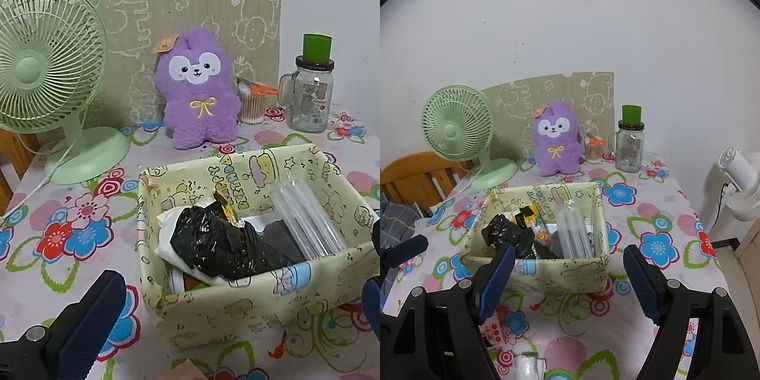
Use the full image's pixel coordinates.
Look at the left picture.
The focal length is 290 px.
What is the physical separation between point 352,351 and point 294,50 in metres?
0.570

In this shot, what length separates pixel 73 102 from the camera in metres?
0.374

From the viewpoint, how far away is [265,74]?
1.872ft

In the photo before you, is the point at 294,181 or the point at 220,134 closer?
the point at 294,181

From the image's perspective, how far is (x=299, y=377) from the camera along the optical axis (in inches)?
7.77

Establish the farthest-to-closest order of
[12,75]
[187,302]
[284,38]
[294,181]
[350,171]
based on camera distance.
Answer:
1. [284,38]
2. [350,171]
3. [12,75]
4. [294,181]
5. [187,302]

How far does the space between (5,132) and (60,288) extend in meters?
0.413

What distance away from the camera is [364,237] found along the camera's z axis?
0.214 metres

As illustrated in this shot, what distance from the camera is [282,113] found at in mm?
586

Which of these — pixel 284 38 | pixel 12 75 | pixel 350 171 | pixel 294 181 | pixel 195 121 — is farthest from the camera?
pixel 284 38

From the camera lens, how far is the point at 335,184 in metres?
0.255

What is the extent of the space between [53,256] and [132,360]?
0.594 ft

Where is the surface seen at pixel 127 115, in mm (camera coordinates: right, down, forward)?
(-140, -159, 604)

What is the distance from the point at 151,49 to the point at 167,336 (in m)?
0.504

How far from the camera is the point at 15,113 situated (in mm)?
339

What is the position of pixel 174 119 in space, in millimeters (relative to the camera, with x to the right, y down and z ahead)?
(-28, -119, 485)

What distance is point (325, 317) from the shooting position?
238mm

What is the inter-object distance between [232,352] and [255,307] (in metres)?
0.073

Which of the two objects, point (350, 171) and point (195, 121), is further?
point (195, 121)

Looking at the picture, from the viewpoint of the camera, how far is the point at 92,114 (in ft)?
1.937

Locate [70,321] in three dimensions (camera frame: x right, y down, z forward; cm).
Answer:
(-4.1, 4.2, 8.2)

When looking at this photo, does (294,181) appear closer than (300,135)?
Yes

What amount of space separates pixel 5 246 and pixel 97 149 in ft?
0.780
